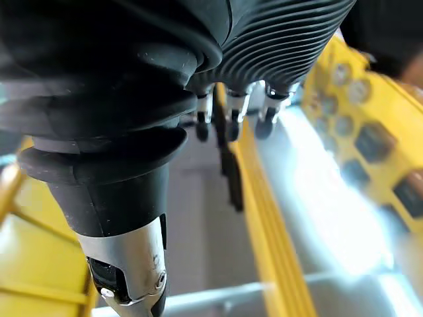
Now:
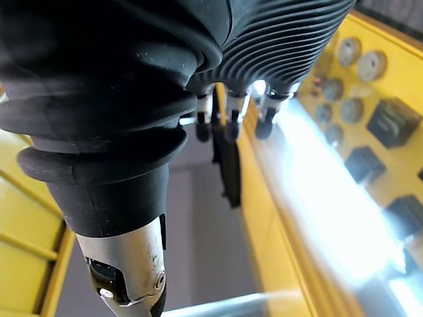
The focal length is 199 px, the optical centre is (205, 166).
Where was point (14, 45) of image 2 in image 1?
on the gripper
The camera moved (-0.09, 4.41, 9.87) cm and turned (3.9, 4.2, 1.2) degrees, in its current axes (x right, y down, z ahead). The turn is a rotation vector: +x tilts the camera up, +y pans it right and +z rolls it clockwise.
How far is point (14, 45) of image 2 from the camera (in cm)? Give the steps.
Match in image 1: it moves with the camera, so can't triangulate
Estimated depth ≈ 4.0 cm
